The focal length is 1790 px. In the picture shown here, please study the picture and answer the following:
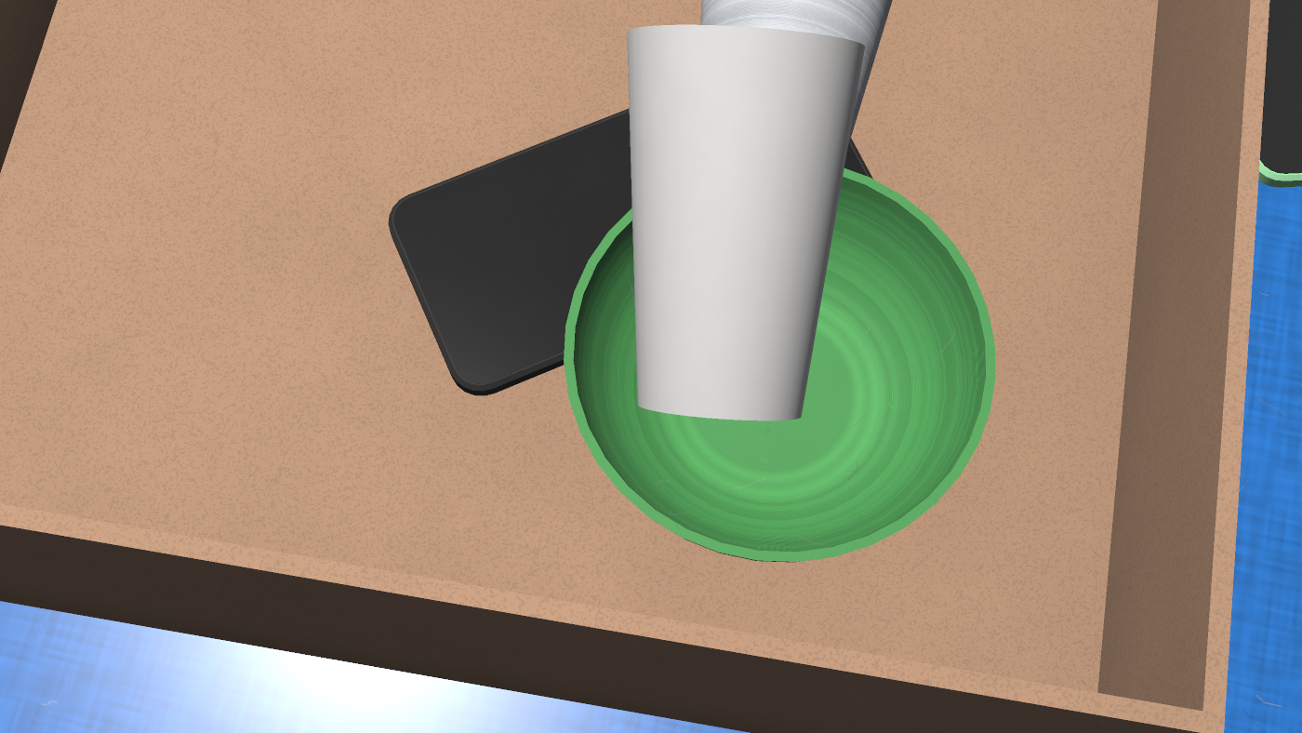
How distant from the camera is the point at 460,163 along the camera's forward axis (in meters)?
0.619

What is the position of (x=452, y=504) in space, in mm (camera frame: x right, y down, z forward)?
(-64, 45, 577)

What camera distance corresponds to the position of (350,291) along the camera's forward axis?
603 millimetres

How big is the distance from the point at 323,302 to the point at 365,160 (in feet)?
0.179

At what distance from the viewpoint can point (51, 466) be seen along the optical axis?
0.581 metres

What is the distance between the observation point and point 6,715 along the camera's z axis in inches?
21.91

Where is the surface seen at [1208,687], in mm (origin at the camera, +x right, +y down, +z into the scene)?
(138, 79, 441)

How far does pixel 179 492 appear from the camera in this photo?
0.578 m

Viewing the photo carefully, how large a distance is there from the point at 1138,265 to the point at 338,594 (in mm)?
296

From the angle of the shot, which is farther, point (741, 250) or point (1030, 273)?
point (1030, 273)

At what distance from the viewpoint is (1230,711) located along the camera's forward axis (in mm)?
559

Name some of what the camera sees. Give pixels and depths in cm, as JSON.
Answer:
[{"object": "cup", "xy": [734, 210], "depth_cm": 49.8}]

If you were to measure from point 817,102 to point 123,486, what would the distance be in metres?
0.257

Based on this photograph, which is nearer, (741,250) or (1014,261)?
(741,250)

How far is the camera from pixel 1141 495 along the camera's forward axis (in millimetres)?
542

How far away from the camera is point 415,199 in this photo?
1.987ft

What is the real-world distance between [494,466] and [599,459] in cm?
5.9

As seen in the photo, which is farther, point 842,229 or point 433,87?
point 433,87
